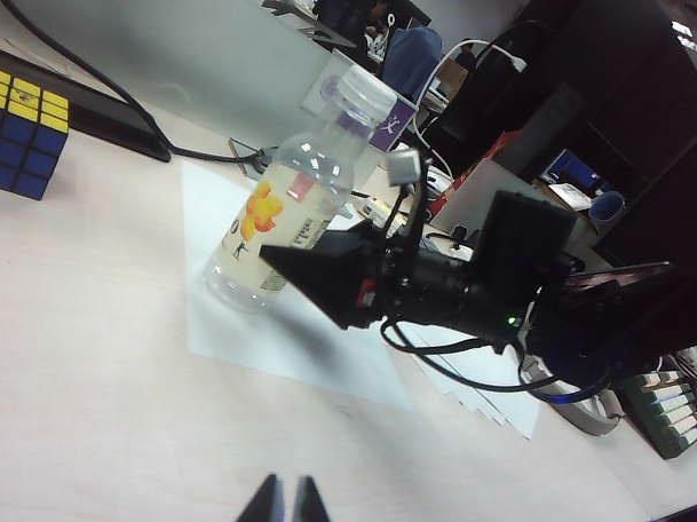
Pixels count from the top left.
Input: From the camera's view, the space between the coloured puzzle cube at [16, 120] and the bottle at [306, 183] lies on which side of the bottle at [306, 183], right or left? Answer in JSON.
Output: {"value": "left"}
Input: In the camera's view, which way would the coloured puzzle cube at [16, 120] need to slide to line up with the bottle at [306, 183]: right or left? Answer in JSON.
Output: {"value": "right"}
